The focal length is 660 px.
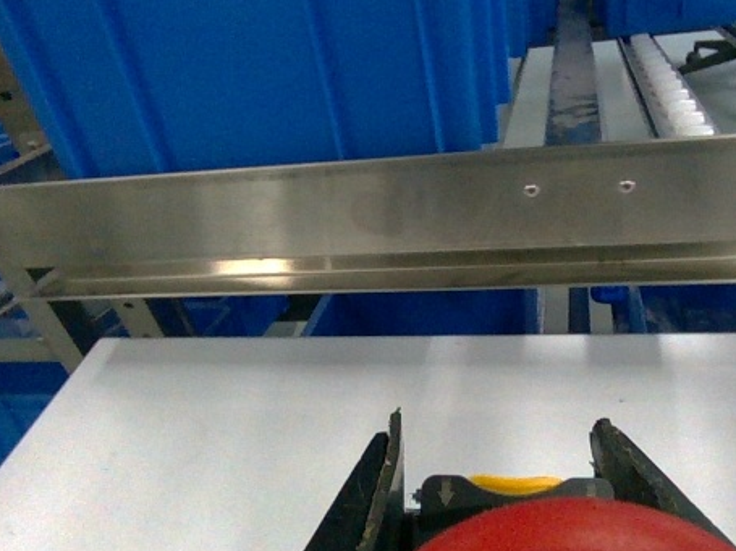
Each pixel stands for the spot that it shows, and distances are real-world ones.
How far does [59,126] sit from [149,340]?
232mm

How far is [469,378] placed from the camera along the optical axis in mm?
489

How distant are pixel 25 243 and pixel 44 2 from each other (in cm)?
19.0

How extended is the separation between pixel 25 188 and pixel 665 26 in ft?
2.37

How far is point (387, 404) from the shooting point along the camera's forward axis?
1.602 feet

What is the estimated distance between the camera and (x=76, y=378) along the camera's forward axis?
0.61m

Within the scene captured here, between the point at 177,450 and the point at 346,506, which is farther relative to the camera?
the point at 177,450

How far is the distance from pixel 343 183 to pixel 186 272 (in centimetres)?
16.8

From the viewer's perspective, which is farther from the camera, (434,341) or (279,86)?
(434,341)

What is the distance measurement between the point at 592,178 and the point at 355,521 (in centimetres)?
34.3

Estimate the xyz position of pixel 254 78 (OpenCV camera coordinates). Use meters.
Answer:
(-0.070, -0.124, 0.428)

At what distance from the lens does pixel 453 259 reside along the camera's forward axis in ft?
1.43

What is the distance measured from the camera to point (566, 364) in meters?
0.48

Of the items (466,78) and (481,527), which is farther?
(466,78)

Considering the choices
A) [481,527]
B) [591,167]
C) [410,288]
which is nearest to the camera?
[481,527]

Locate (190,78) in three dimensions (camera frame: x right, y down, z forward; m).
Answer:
(-0.114, -0.127, 0.442)

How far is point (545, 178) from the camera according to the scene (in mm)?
387

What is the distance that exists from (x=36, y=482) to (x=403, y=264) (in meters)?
0.33

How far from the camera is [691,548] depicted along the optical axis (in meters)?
0.06

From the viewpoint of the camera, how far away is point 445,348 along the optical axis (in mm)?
523

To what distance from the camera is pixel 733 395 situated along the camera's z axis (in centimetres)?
41.8

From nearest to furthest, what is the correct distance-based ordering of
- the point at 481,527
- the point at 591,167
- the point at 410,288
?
the point at 481,527 → the point at 591,167 → the point at 410,288

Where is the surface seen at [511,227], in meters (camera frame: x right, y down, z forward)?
(0.091, -0.031, 0.408)
